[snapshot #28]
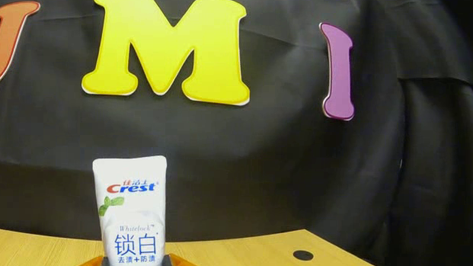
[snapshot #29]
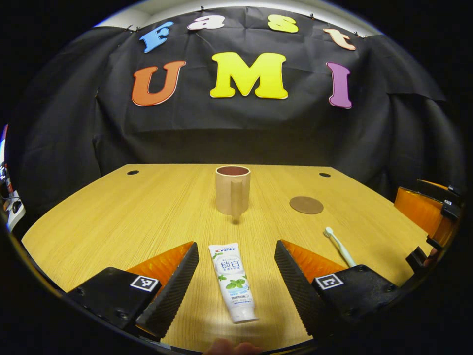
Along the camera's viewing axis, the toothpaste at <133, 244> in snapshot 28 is 11 cm out.
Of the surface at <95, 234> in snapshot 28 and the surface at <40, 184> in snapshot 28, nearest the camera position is the surface at <40, 184> in snapshot 28.
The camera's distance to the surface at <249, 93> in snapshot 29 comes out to 59 cm.
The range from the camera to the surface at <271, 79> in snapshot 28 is 55 cm.
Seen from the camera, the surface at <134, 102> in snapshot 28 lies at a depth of 43 cm.
